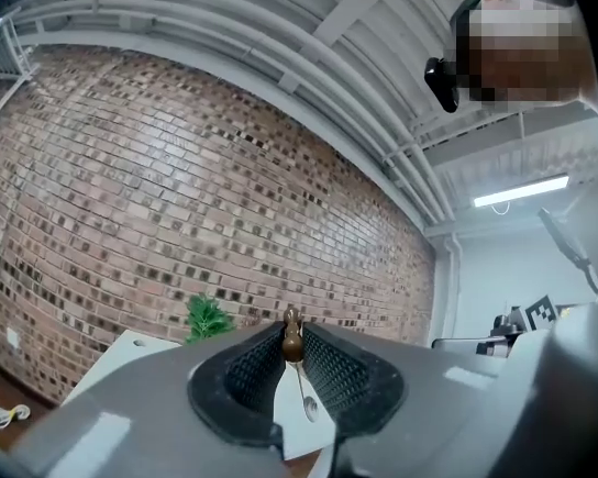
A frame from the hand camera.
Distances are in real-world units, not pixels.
how far apart the spot at pixel x=383, y=323 and the spot at pixel x=207, y=307
Reply in plain English. The spot at pixel x=207, y=307 lies at a distance from the spot at pixel x=383, y=323 of about 1.60 meters.
how far apart the spot at pixel x=230, y=269 and the spot at pixel x=423, y=219
Reply in plain English. The spot at pixel x=423, y=219 lies at a distance from the spot at pixel x=230, y=269 of about 3.03 meters.
how far apart the spot at pixel x=430, y=268 and the spot at pixel x=361, y=322
Reply in plain English. The spot at pixel x=361, y=322 lies at a distance from the spot at pixel x=430, y=268 of about 2.17 meters.
How much greater is the camera distance to the spot at pixel x=430, y=268 than to the spot at pixel x=361, y=322? Reply in plain English. The spot at pixel x=430, y=268 is farther from the camera than the spot at pixel x=361, y=322 by 1.22 meters.
Which is nearest the camera out of the spot at pixel x=230, y=269 and the spot at pixel x=207, y=307? Reply in plain English. For the spot at pixel x=230, y=269 versus the spot at pixel x=207, y=307, closer to the camera is the spot at pixel x=207, y=307.
Does the spot at pixel x=383, y=323 appear closer to the camera than the spot at pixel x=325, y=187 in this picture? Write 1 for yes and 0 for no. 0
How far off is the spot at pixel x=423, y=219 from whoever took this picture? Reply in plain English. The camera depth at the spot at pixel x=423, y=219 is 2.47 meters.
